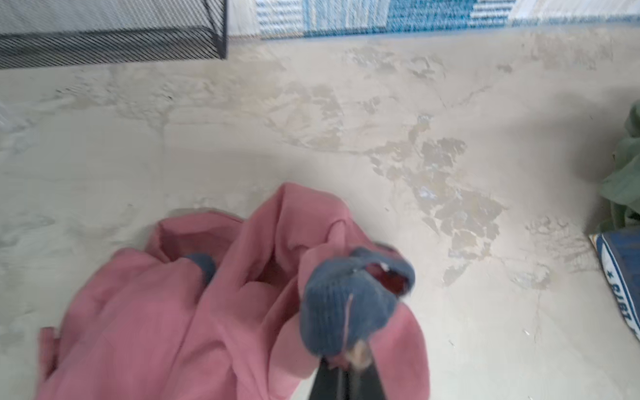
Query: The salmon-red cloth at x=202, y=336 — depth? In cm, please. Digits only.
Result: 26.7
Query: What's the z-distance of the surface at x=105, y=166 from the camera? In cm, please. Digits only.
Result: 39.9
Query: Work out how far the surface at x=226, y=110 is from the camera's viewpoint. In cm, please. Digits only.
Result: 42.5
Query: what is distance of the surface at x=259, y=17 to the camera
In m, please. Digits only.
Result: 0.461
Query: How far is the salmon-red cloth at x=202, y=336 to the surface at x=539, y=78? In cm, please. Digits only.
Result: 51.9
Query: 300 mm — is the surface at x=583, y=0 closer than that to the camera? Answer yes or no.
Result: No
